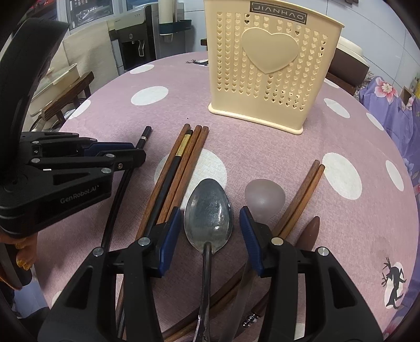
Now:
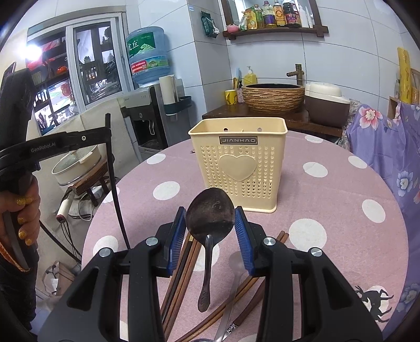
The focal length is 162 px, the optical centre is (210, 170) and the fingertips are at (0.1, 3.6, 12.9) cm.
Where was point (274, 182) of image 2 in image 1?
[313, 89]
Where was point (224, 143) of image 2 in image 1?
[256, 11]
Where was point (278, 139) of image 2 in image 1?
[334, 28]
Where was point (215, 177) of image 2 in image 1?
[229, 64]
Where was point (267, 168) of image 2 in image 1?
[311, 62]
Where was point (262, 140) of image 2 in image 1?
[314, 21]
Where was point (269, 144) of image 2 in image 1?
[321, 30]
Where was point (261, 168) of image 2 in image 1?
[303, 60]
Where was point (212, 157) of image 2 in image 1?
[233, 29]
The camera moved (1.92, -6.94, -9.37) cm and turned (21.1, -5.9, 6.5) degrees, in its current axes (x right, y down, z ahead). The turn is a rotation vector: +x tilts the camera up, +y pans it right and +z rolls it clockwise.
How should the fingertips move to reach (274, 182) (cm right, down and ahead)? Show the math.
Match in image 1: (313, 89)
Lens distortion: too large to triangulate
Estimated depth ~ 23.7 cm
Right of the camera ~ 9.9 cm
Down from the camera ~ 2.0 cm
Offset = (right, down, depth) - fingertips = (9.9, 2.0, 23.7) - (0.1, 3.6, 12.9) = (9.8, -1.6, 10.8) cm
Would closing now pinch that exact spot? no
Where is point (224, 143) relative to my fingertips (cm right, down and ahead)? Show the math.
Match in image 1: (256, 11)
Lens distortion: too large to triangulate
Estimated depth ~ 22.2 cm
Right of the camera = (x - centre x) * depth / focal length = (224 - 210) * 22.2 / 162 = 1.9 cm
Down from the camera = (y - centre y) * depth / focal length = (143 - 170) * 22.2 / 162 = -3.7 cm
Offset = (right, down, depth) - fingertips = (1.9, -3.7, 22.2) - (0.1, 3.6, 12.9) = (1.8, -7.3, 9.3) cm
Would closing now pinch that exact spot? no
